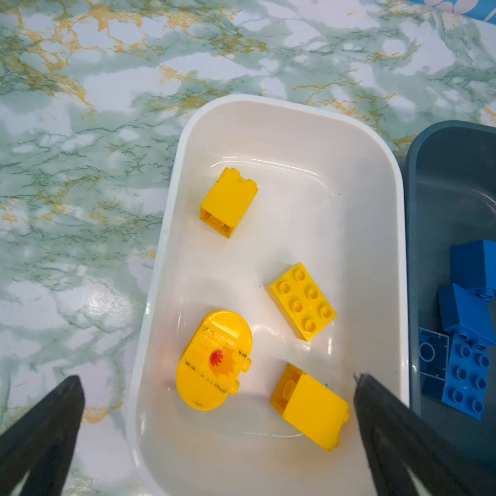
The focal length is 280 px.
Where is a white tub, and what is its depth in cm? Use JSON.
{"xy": [232, 99], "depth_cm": 20.3}
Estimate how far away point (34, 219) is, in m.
0.235
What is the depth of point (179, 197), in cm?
19.7
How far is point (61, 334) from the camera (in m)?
0.217
